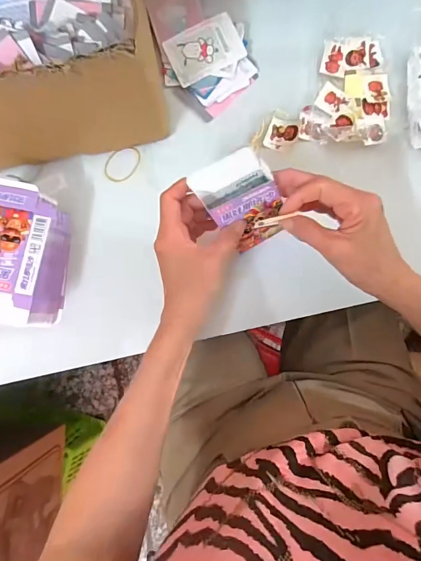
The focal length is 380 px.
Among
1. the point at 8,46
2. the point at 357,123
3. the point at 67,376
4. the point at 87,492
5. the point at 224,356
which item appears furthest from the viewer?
the point at 67,376

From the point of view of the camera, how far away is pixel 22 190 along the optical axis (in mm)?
404

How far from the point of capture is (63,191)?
18.11 inches

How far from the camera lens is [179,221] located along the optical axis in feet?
1.15

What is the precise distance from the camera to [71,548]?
28.5cm

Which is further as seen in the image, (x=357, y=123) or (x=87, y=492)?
(x=357, y=123)

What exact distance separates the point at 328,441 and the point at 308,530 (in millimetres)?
98

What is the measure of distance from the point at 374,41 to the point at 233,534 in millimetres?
528

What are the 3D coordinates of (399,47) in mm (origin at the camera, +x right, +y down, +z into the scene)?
(226, -279, 451)

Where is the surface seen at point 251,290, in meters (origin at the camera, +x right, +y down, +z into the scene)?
(0.047, 0.012, 0.438)

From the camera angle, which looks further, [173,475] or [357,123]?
[173,475]

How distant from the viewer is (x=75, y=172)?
0.47 m

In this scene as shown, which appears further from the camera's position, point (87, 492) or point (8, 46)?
point (8, 46)

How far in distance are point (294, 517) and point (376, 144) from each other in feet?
1.30

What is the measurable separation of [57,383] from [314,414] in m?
0.90

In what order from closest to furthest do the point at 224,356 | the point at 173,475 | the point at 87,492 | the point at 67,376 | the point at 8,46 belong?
the point at 87,492 < the point at 8,46 < the point at 173,475 < the point at 224,356 < the point at 67,376

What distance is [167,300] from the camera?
358 millimetres

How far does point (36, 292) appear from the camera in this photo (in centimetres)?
40.1

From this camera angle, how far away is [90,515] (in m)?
0.30

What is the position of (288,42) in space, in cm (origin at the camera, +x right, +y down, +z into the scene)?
(9.6, -29.2, 46.1)

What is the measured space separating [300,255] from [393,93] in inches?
8.71

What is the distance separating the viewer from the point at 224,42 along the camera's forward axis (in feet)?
1.50

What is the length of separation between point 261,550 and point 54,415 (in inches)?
38.68
